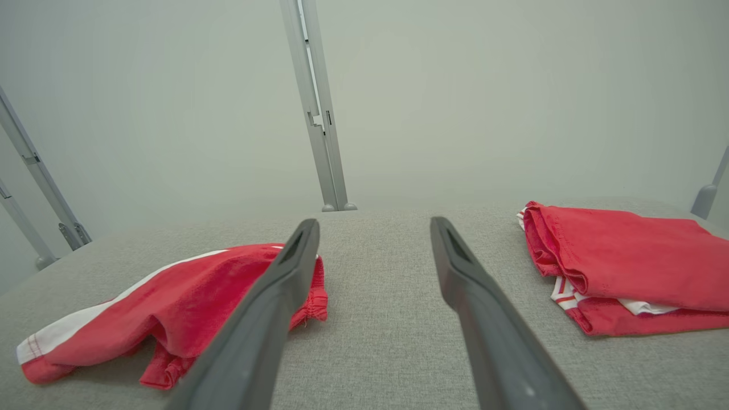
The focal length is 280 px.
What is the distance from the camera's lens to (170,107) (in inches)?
29.89

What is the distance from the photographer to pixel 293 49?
650 millimetres

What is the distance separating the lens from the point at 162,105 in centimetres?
75.8

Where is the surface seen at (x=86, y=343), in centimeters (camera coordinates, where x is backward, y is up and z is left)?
(-21.7, -11.4, 22.6)

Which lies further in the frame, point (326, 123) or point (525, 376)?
point (326, 123)

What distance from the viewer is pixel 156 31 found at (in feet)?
2.199

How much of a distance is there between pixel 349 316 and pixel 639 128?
79.5 centimetres

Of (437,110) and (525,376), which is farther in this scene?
(437,110)

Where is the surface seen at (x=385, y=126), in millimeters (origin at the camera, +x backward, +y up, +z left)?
(-701, 196, -56)

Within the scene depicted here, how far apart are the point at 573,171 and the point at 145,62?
1129 millimetres

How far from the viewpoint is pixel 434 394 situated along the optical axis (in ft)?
0.646

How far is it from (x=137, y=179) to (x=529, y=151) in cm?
115.4

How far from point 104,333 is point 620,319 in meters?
0.415

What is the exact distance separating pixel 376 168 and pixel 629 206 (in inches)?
20.26

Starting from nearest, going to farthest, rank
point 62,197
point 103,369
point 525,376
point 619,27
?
point 525,376 < point 103,369 < point 619,27 < point 62,197

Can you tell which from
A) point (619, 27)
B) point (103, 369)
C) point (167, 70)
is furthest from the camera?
point (167, 70)

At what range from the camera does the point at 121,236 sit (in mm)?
525

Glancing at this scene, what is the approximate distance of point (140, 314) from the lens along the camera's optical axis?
0.211 m

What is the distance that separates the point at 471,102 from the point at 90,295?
2.515ft

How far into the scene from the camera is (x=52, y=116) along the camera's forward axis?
821mm

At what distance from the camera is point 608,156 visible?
65.4 cm

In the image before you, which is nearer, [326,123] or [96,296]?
[96,296]

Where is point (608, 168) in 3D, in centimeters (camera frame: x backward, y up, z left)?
(-66.4, 8.8, -60.0)
